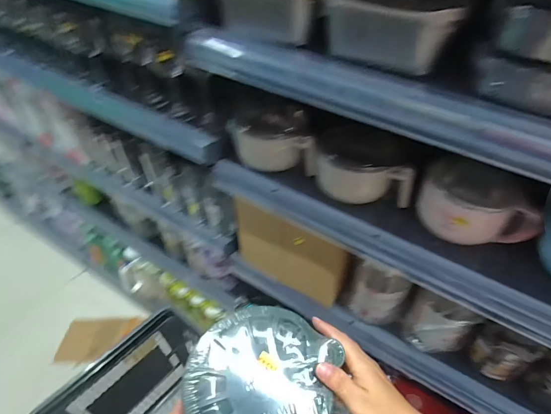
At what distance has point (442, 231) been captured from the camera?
0.525 m

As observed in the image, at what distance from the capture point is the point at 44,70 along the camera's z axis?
97.3cm

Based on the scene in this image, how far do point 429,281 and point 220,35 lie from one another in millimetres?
510

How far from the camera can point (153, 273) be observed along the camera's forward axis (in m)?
1.298

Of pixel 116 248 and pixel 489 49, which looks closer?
pixel 489 49

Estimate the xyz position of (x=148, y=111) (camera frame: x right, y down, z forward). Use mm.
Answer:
(-272, -203, 799)

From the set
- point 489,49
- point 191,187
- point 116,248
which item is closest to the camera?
point 489,49

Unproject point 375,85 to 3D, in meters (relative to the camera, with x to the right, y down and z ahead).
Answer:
(0.145, -0.170, 0.479)

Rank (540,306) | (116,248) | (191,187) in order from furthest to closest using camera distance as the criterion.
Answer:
(116,248)
(191,187)
(540,306)

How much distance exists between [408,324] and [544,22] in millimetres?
554

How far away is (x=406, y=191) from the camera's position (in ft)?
1.883

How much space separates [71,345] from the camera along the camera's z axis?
4.445 ft

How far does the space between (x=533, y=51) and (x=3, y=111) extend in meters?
1.401

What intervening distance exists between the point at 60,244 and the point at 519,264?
193.0 centimetres

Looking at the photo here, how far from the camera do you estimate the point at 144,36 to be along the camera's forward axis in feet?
2.230

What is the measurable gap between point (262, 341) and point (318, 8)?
0.430 m

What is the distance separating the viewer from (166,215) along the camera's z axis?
39.76 inches

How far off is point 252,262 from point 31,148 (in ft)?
3.500

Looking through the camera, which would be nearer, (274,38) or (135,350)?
(274,38)

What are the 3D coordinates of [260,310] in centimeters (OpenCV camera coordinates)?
(-1.5, 11.1, 35.0)

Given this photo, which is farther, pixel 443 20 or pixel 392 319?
pixel 392 319

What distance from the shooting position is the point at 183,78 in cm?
71.7

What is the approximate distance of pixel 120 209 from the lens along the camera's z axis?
1195 millimetres
